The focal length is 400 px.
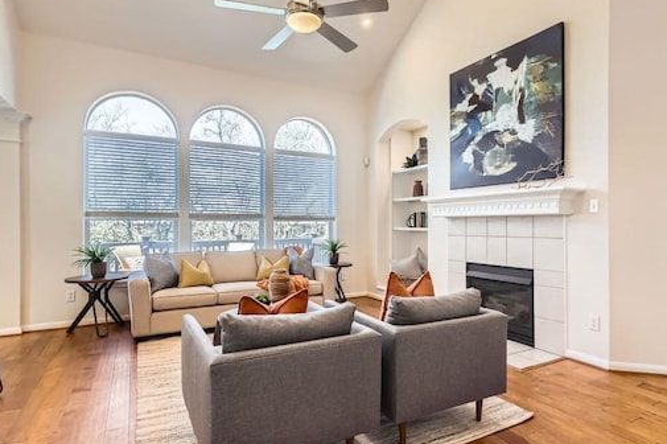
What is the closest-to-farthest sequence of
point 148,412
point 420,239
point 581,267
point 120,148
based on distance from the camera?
point 148,412
point 581,267
point 120,148
point 420,239

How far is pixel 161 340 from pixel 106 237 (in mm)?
1703

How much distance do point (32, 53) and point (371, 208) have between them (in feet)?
15.9

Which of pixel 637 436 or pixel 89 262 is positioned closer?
pixel 637 436

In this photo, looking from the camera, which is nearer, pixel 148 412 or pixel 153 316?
pixel 148 412

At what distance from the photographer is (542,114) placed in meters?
3.80

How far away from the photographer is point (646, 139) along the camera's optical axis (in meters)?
3.22

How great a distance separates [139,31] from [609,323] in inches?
233

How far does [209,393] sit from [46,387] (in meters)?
2.24

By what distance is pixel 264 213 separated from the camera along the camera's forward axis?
241 inches

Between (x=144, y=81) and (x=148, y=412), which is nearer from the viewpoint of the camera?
(x=148, y=412)

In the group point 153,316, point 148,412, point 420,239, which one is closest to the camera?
point 148,412

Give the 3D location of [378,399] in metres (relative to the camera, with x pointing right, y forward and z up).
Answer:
(0.24, 2.12, -0.94)

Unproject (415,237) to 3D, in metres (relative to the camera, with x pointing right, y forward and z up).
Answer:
(1.35, 6.57, -0.25)

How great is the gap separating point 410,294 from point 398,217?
12.8 feet

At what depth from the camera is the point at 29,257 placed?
4791 mm

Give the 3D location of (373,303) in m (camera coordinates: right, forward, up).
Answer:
(0.62, 6.21, -1.26)

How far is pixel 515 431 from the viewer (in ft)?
7.80

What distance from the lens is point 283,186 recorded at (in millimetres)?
6278

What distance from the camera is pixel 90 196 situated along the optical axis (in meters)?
5.13

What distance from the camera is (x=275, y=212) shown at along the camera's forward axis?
6.22 metres

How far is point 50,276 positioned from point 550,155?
18.5 ft

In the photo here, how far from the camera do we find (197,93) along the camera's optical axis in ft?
18.6
